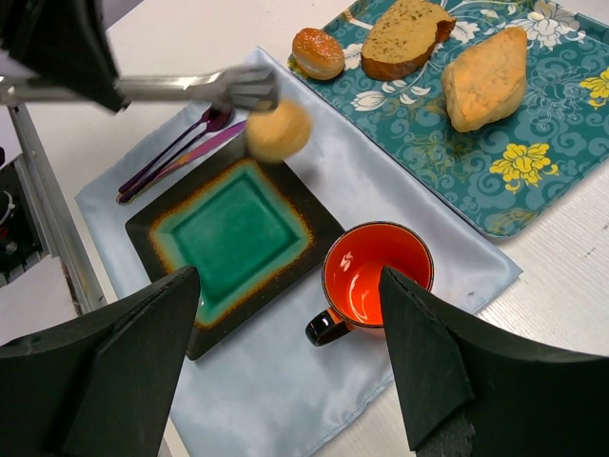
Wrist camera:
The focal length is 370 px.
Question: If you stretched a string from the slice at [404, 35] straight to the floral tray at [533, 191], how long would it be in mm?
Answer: approx. 244 mm

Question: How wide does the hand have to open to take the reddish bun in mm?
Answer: approx. 68 mm

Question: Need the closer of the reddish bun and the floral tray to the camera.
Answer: the floral tray

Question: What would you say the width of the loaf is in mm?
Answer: approx. 90 mm

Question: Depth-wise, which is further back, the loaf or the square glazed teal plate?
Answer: the square glazed teal plate

